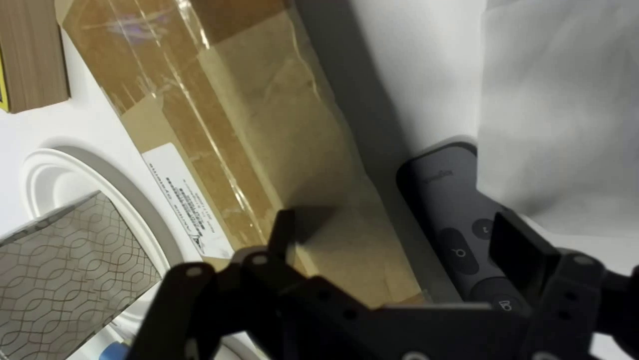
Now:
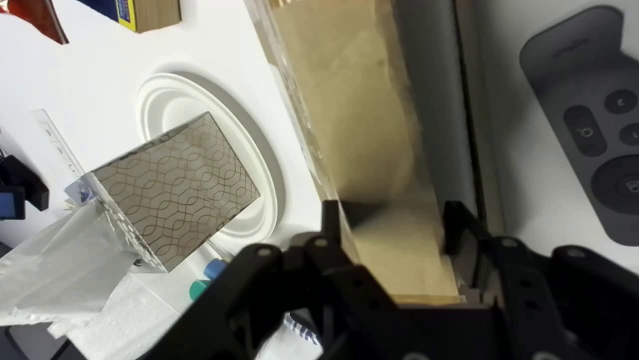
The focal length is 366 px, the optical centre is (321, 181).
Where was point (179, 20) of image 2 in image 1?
[68, 97]
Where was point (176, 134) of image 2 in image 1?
[59, 219]
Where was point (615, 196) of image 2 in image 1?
hidden
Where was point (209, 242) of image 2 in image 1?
[109, 322]
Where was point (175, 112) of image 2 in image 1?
[67, 186]
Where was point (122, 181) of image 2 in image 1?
out of view
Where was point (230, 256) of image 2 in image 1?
[132, 337]
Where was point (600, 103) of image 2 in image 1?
[468, 228]
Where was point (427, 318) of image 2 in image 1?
on the gripper
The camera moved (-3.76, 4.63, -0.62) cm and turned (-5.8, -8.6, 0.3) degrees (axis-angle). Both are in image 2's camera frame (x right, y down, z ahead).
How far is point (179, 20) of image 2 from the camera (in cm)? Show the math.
In image 1: (68, 97)
Lens distortion: small
Without the rotation = (68, 97) rotated by (5.8, 8.6, -0.3) degrees = (136, 67)
Parallax in y = 67 - 20 = 47 px
Pixels from centre = 67 - 181 = -114 px
Depth = (focal length × move down - pixels from centre × move ahead) / parallax = (366 × 4.63 - (-114) × (-0.62)) / 47 = (1694.58 - 70.68) / 47 = 1623.9 / 47 = 34.6 cm
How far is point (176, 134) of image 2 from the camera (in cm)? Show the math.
In image 1: (59, 219)
Lens distortion: small
Without the rotation = (59, 219) rotated by (5.8, 8.6, -0.3) degrees = (136, 181)
Parallax in y = 181 - 134 = 47 px
Pixels from centre = 181 - 181 = 0 px
Depth = (focal length × move down - pixels from centre × move ahead) / parallax = (366 × 4.63 - 0 × (-0.62)) / 47 = (1694.58 - 0) / 47 = 1694.58 / 47 = 36.1 cm
